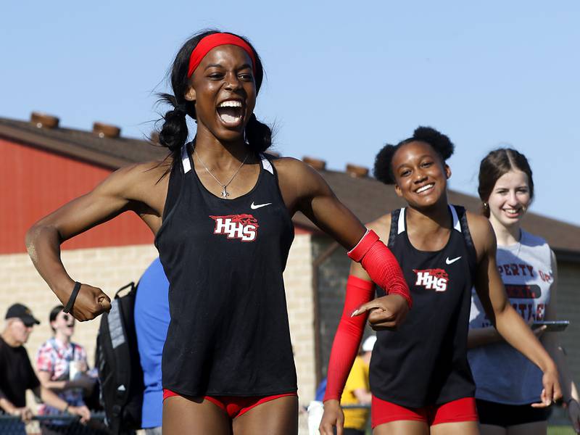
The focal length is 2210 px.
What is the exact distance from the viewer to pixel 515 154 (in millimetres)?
13242

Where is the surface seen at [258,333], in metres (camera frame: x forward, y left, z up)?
(8.18, 0.12, -0.43)

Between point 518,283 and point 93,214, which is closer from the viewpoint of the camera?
point 93,214

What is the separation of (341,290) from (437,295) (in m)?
27.5

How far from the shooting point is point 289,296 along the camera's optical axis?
1473 inches

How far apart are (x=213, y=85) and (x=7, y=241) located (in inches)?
1352

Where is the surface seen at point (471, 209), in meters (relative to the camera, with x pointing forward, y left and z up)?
(53.69, -4.41, 0.20)

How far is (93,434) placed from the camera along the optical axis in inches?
762

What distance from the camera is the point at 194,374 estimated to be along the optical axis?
8148 mm

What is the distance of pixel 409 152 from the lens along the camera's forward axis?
1181 cm

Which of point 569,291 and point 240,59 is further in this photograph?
point 569,291

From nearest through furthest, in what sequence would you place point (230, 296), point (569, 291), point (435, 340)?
1. point (230, 296)
2. point (435, 340)
3. point (569, 291)

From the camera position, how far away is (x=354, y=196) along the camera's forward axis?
4916 cm

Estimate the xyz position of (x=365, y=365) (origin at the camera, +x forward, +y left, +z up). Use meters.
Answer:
(23.27, -0.79, -1.56)

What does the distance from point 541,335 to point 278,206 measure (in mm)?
4687

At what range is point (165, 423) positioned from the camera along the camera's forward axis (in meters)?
8.31

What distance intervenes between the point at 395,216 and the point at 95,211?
3.49 m

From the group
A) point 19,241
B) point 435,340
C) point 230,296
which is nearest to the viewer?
point 230,296

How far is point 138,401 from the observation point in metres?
12.6

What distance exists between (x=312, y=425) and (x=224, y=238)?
4.70 metres

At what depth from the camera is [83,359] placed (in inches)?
885

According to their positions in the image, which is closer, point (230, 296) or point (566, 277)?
point (230, 296)

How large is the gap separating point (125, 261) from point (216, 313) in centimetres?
3233
